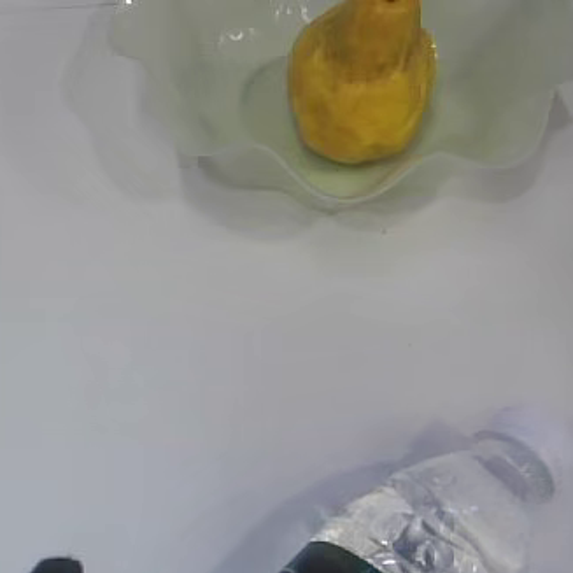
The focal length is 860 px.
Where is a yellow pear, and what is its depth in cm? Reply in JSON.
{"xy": [363, 60], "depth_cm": 37.5}
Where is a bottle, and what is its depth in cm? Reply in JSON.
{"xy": [433, 542], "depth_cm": 27.2}
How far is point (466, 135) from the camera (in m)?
0.430
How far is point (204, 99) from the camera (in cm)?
44.2
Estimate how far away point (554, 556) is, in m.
0.323
